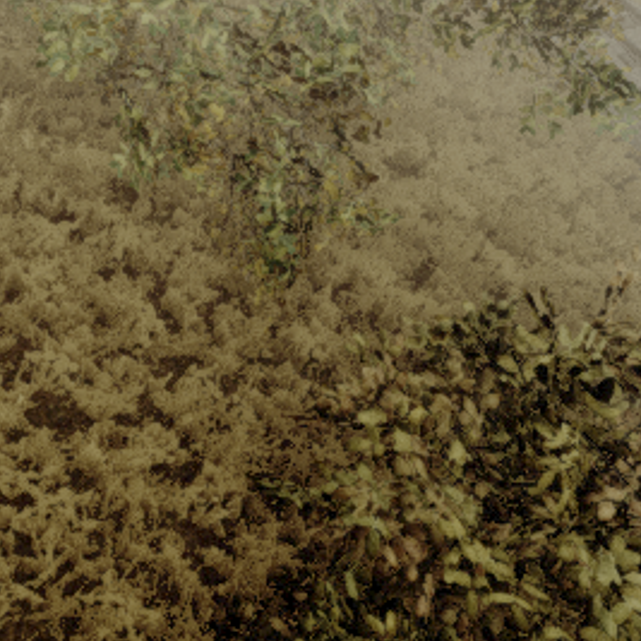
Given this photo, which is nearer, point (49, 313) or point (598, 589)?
point (598, 589)

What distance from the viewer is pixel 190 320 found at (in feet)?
26.5

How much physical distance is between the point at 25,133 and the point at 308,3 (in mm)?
3569

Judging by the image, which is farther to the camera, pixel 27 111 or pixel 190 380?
pixel 27 111

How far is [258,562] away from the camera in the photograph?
6902mm

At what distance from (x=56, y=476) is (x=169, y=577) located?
1.25m

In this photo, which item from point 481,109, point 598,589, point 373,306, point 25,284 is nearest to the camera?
point 598,589

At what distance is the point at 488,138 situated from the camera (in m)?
12.2

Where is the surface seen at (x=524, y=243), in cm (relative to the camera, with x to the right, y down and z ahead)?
(292, -121, 1159)

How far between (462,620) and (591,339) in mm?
1926

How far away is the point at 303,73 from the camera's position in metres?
5.83

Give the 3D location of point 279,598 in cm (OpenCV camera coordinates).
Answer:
(-39, 220, 689)

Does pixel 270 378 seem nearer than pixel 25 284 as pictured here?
No

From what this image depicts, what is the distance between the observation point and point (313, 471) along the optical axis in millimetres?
7833

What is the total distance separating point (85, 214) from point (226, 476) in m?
3.00

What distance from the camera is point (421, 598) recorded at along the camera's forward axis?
519cm

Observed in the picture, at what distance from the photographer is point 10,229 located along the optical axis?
7361 mm

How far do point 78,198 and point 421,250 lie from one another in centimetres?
458

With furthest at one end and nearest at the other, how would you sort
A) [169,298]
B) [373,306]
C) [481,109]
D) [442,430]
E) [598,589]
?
[481,109] > [373,306] > [169,298] > [442,430] > [598,589]

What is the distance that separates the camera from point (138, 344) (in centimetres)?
791

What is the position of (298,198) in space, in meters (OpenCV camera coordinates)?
(-0.21, -1.13, 6.84)

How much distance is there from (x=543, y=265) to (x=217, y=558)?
21.1ft

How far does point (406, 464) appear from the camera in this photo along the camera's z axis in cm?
511
